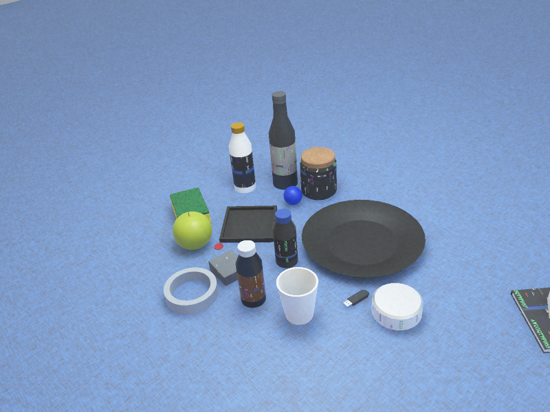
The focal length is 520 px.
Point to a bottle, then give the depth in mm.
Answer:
[241, 159], 1192 mm

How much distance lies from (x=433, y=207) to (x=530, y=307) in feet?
1.06

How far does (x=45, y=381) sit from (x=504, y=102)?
1376 millimetres

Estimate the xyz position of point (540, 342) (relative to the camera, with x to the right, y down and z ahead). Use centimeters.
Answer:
(42.2, 21.7, 83.3)

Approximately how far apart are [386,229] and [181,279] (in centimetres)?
43.0

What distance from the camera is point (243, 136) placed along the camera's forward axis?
1176mm

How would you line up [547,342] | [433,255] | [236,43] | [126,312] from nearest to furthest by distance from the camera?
[547,342], [126,312], [433,255], [236,43]

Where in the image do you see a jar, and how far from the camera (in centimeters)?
(318, 173), 115.1 centimeters

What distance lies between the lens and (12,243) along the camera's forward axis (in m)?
1.15

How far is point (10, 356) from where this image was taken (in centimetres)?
89.5

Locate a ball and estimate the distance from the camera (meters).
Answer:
(293, 195), 1.164 meters

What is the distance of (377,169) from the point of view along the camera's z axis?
1.29 m

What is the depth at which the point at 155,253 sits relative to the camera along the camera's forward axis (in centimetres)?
108.8

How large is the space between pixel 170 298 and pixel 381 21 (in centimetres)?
172.0

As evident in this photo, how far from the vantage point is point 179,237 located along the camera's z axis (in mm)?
1050

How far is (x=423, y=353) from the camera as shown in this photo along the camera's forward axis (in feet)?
2.75

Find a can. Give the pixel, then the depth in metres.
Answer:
[397, 306], 0.875 metres

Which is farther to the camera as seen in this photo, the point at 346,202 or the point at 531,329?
the point at 346,202

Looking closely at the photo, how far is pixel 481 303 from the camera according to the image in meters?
0.91

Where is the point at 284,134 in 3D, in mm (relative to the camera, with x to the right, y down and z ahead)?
(21, -158, 1163)

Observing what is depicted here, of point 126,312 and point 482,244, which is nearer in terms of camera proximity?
point 126,312
